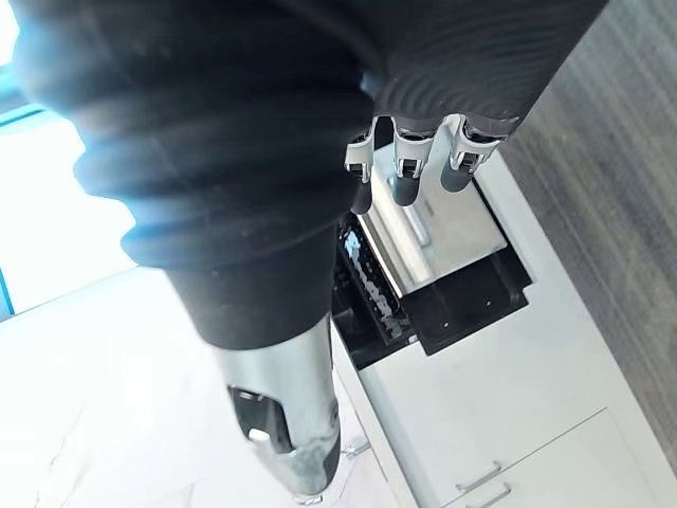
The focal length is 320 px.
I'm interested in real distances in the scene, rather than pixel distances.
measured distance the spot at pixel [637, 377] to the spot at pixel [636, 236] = 45.9 centimeters
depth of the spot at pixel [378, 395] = 95.8 centimeters
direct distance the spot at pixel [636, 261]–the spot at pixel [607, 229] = 10.4 centimeters
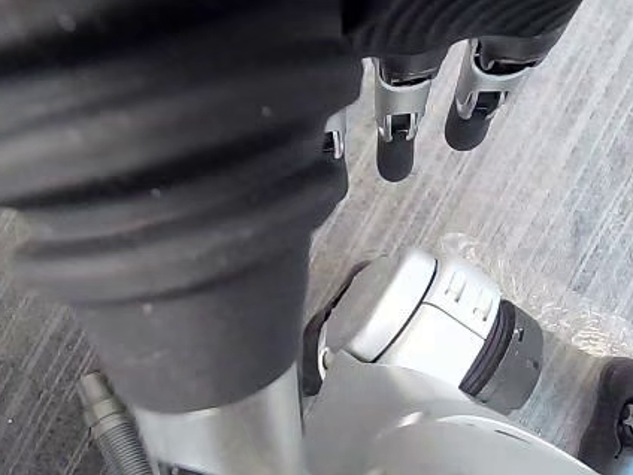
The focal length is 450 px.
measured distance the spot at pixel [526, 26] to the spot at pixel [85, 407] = 64.9 centimeters
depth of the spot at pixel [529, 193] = 62.0 centimeters
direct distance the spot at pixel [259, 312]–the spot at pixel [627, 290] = 70.6 centimeters
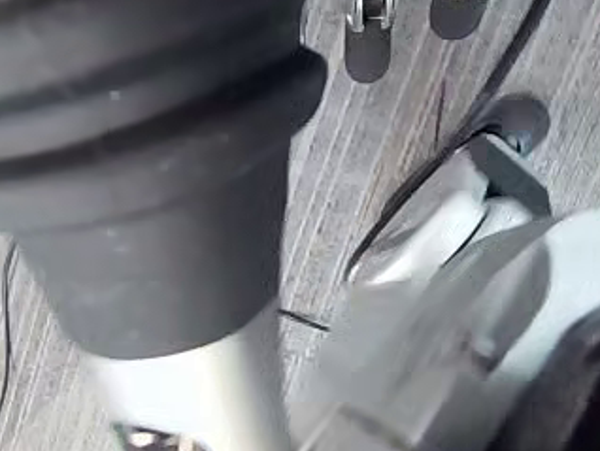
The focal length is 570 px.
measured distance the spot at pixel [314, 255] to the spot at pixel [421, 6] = 28.4 centimeters
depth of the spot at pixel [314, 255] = 65.5 centimeters
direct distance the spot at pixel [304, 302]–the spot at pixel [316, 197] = 12.4 centimeters
